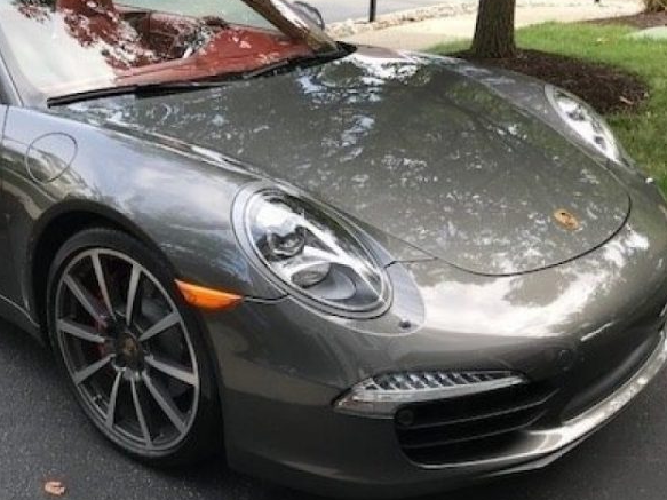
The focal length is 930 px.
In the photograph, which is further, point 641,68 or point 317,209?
point 641,68

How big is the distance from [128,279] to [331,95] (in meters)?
1.02

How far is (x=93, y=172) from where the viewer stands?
252cm

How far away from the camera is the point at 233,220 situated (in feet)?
7.49

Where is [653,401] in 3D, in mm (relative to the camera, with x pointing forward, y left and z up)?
(3014, -993, -468)

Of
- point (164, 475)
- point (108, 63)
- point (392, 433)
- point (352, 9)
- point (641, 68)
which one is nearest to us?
point (392, 433)

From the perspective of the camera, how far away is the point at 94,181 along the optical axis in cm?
250

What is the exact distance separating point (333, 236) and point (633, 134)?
3.80 meters

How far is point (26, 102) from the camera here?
285 cm

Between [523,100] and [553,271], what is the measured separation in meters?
1.20

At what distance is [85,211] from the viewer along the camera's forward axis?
2.52 meters

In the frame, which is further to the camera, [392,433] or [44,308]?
[44,308]

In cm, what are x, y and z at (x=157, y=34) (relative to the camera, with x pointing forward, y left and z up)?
(338, 65, 80)

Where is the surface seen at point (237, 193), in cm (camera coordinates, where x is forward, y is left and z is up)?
(234, 24, 14)

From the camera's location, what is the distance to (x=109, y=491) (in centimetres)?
254

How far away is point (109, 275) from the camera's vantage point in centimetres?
256

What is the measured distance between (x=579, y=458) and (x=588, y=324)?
0.56 m

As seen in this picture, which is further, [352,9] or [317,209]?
[352,9]

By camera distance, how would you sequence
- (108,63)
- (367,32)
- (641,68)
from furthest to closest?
(367,32)
(641,68)
(108,63)

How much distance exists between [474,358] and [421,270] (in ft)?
0.85

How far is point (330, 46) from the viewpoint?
3713mm

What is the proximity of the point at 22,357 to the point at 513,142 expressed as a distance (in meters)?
1.83

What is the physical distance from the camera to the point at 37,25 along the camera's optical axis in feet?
10.2
